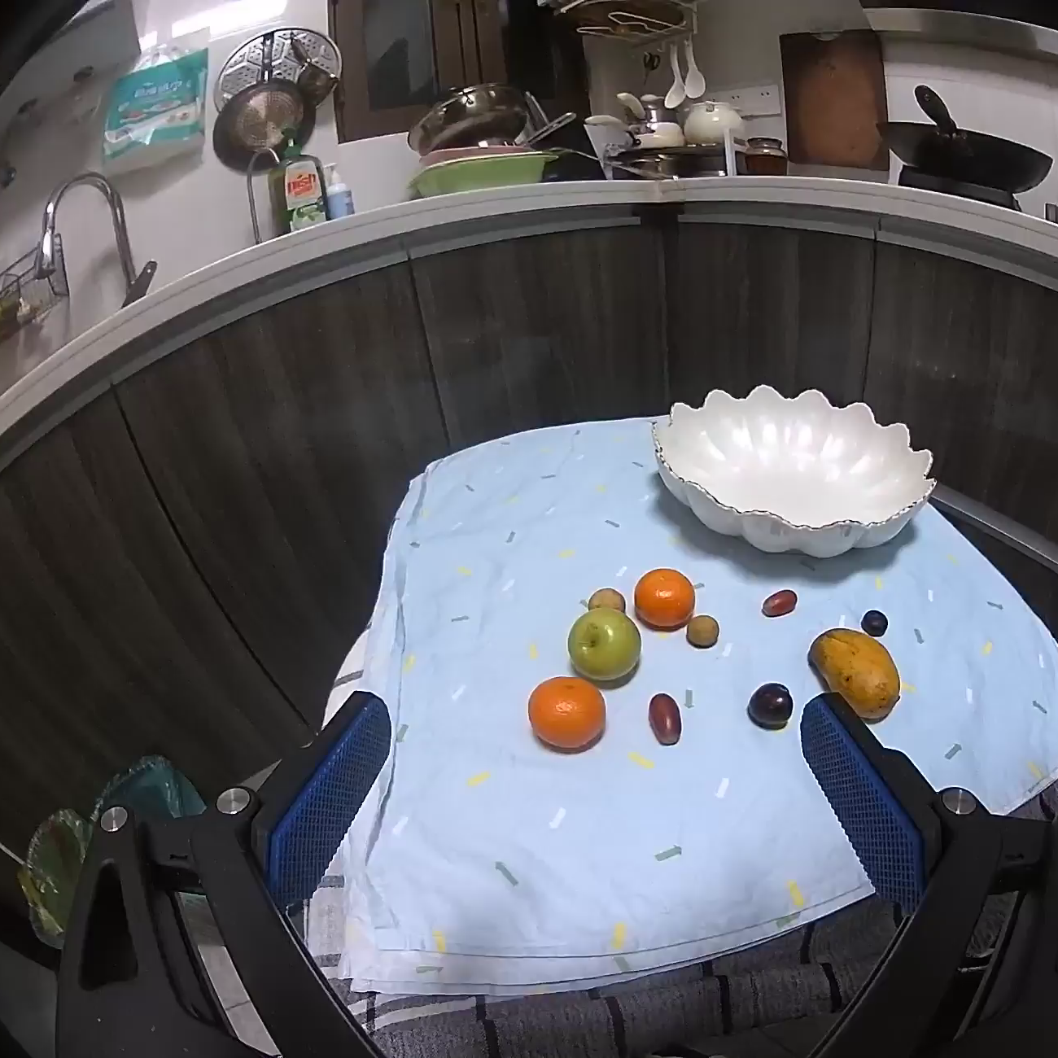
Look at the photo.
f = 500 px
Query: Moving a pointer rightward across the image, is the green apple reached after the yellow mango?
Result: no
Query: If a ripple spread out evenly in all directions from the camera, which object would it pass second, the soap bottle at (300,191) or the yellow mango?
Result: the soap bottle
Query: In a left-right flipped copy of this picture, which side would the yellow mango be on relative to the soap bottle at (300,191), left or right?
Result: left
Query: Would shifting the green apple a little to the left in the picture bring it closer to the soap bottle at (300,191) there?
Result: yes
Query: Switching sharp focus from the yellow mango to the soap bottle at (300,191), should the focus distance move farther or nearer?
Result: farther
Query: If the empty white scalloped bowl at (796,474) were pushed a little toward the left edge of the frame, would it get farther from the centre?
Result: no
